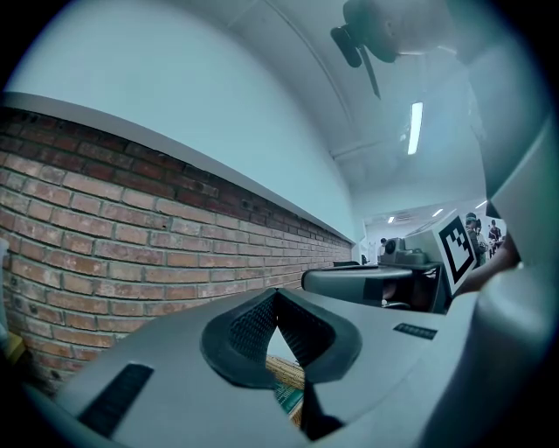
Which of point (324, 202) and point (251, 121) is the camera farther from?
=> Point (324, 202).
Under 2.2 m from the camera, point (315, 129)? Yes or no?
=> Yes.
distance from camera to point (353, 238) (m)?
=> 2.59 m.
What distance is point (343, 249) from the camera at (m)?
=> 2.28 m.
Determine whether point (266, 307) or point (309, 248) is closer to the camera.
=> Point (266, 307).
